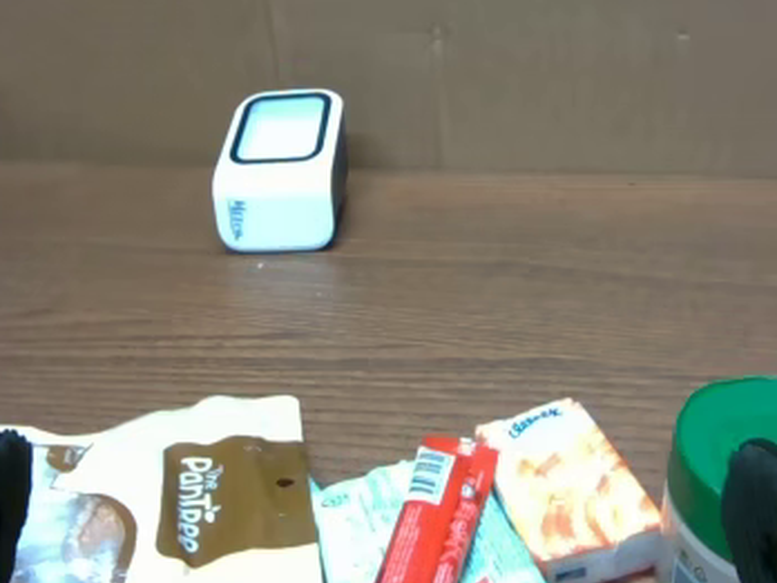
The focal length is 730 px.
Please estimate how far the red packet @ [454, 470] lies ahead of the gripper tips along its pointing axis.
around 15.1 centimeters

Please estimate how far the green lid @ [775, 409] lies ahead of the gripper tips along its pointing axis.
around 11.4 centimeters

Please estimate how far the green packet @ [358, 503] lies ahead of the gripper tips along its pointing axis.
around 14.7 centimeters

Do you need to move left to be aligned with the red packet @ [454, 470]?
nope

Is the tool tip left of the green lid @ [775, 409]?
yep

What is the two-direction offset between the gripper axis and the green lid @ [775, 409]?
right 12.7 centimeters, down 8.5 centimeters

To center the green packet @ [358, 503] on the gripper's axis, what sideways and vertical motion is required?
left 1.0 centimeters, down 16.2 centimeters

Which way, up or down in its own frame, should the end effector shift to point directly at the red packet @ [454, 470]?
down

